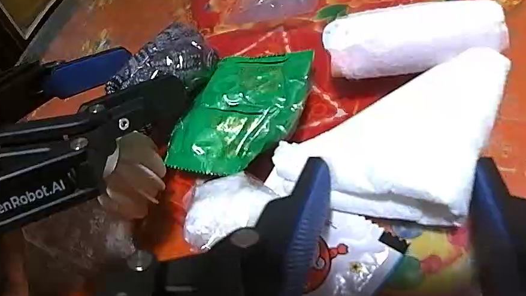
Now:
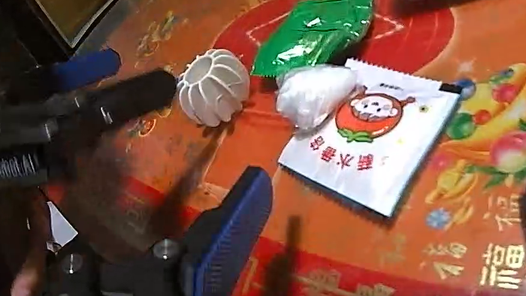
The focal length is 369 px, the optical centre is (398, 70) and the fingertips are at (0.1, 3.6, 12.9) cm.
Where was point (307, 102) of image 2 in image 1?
[215, 241]
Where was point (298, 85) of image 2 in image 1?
[205, 215]
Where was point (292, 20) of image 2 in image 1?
[213, 89]
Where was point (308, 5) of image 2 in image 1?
[235, 66]
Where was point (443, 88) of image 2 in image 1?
[383, 240]
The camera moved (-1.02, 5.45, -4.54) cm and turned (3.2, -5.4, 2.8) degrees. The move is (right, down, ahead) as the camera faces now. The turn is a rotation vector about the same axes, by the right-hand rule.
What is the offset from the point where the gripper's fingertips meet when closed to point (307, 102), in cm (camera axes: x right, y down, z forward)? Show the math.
In image 1: (215, 241)
Lens distortion: too large to triangulate
Estimated depth ≈ 15.7 cm
Right of the camera = (x - centre x) * depth / focal length = (307 - 398) * 15.7 / 369 = -3.9 cm
Down from the camera = (y - centre y) * depth / focal length = (102 - 70) * 15.7 / 369 = 1.4 cm
From the fingertips = (right, down, depth) - fingertips = (-3.9, 1.4, 15.7) - (0.1, 3.6, 12.9) = (-4.0, -2.2, 2.8) cm
Between the fingers? no
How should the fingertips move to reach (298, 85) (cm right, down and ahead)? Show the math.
In image 1: (205, 215)
Lens distortion: too large to triangulate
Estimated depth ≈ 15.9 cm
Right of the camera = (x - centre x) * depth / focal length = (298 - 398) * 15.9 / 369 = -4.3 cm
Down from the camera = (y - centre y) * depth / focal length = (85 - 70) * 15.9 / 369 = 0.6 cm
From the fingertips = (right, down, depth) - fingertips = (-4.3, 0.6, 15.9) - (0.1, 3.6, 12.9) = (-4.4, -3.0, 3.0) cm
Between the fingers? no
